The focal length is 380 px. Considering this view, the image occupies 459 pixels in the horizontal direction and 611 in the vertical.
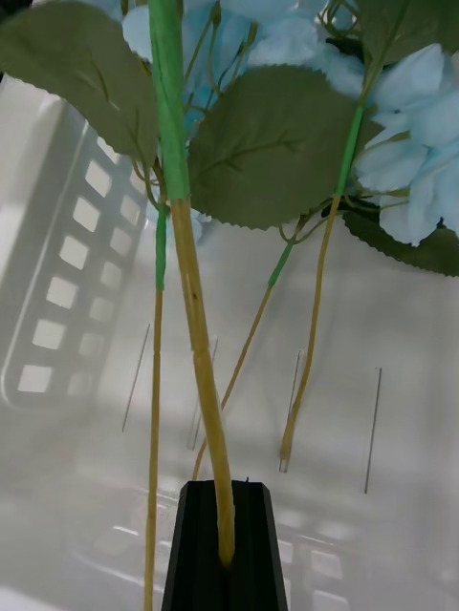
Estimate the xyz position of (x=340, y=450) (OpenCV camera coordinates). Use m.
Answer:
(0.069, 0.089, 0.229)

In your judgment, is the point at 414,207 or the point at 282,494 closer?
the point at 414,207

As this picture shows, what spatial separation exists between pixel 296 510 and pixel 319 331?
0.111 metres

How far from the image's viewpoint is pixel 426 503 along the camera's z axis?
0.214m

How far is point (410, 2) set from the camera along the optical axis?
6.57 inches

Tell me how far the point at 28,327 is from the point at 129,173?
0.425 feet

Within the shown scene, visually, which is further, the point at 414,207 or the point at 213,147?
the point at 213,147

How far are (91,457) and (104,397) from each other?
0.041m

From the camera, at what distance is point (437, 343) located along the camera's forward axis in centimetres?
23.6

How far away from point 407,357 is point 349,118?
0.147 m

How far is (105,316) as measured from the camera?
265 millimetres

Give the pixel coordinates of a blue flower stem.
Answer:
(196, 315)

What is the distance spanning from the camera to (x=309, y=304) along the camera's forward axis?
0.841 feet

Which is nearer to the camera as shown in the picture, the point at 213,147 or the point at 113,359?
the point at 213,147

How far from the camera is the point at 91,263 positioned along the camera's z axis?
242 millimetres

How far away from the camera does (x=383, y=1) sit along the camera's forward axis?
0.170 meters

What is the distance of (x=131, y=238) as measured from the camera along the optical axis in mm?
281

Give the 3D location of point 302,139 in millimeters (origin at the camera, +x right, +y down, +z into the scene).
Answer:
(42, -93, 209)
